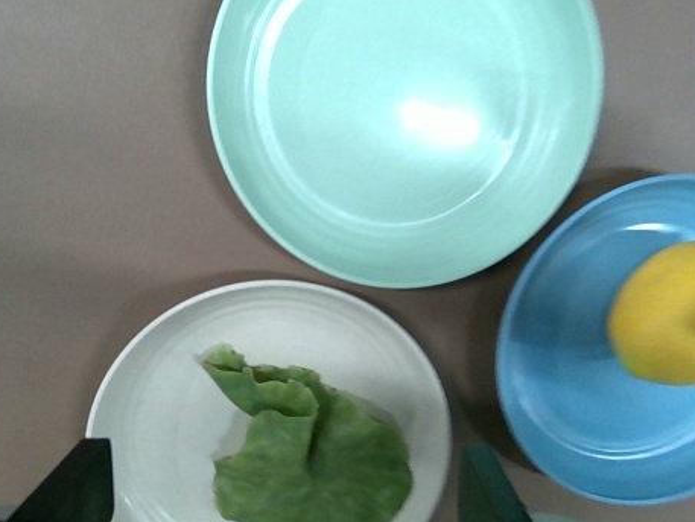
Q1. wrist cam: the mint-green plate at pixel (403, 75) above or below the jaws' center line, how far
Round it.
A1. 14 centimeters up

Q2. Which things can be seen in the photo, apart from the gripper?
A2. Three plates, a green leaf and a yellow fruit

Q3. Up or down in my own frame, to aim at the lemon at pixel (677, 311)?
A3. up

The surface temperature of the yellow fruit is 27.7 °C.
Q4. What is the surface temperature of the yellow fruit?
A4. 27.7 °C

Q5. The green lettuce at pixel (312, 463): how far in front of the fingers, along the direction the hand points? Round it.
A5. 16 centimeters

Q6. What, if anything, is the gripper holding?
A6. The gripper isn't holding anything.

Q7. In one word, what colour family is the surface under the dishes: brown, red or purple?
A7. Brown

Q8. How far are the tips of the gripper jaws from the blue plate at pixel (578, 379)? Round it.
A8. 24 centimeters

